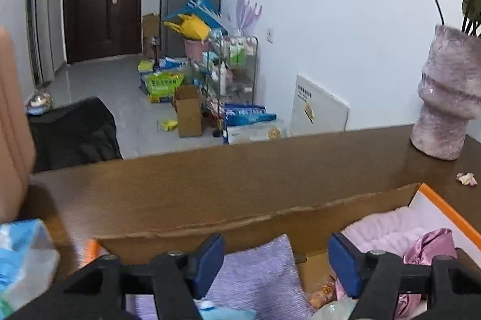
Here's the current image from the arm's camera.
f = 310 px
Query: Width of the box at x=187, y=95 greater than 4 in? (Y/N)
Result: Y
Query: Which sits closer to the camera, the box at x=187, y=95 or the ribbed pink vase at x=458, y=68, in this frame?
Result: the ribbed pink vase
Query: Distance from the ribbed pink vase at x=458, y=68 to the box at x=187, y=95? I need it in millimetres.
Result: about 1829 mm
